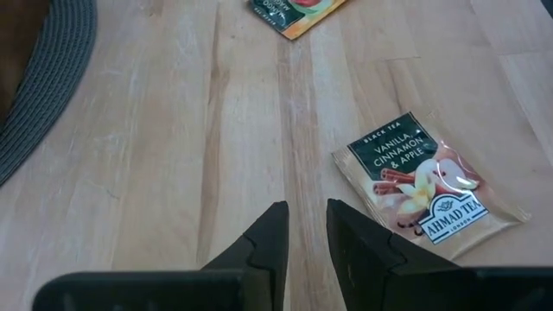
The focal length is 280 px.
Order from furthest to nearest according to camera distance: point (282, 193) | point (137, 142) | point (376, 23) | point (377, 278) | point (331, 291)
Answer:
point (376, 23) → point (137, 142) → point (282, 193) → point (331, 291) → point (377, 278)

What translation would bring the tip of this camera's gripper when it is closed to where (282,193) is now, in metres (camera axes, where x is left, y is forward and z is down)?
(0.008, 0.044, 0.000)

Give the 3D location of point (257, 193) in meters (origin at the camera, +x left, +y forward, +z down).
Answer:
(0.012, 0.155, 0.020)

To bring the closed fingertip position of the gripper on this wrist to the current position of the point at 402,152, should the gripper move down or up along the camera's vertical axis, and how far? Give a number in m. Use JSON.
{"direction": "up", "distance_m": 0.022}

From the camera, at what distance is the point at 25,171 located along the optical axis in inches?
6.97

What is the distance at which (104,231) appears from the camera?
6.09 inches

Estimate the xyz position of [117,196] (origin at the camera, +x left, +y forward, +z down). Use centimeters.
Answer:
(9.4, 16.3, 2.2)

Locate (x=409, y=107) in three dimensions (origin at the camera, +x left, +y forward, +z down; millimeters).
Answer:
(-78, 167, -31)

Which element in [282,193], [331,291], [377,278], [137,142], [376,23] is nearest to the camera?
[377,278]

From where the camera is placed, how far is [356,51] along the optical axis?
0.190 metres

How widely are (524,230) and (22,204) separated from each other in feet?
0.900

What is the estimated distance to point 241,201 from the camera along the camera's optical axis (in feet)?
0.504

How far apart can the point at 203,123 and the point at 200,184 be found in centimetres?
4.2

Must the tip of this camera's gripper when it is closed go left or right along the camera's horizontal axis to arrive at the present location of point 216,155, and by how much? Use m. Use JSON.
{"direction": "left", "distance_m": 0.048}

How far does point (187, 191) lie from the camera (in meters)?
0.160

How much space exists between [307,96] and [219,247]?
10.4 cm

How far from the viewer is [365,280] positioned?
70 mm

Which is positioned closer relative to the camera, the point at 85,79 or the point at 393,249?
the point at 393,249

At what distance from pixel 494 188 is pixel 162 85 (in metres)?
0.209

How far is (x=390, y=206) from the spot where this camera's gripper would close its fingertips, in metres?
0.054

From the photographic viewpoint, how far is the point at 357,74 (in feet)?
0.595

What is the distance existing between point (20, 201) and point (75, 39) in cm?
13.5

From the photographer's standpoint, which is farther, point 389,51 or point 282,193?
point 389,51

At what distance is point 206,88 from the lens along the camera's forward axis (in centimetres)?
19.0

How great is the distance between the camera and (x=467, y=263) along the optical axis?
5.04 inches

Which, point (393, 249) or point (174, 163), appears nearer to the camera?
point (393, 249)

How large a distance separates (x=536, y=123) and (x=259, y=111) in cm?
15.8
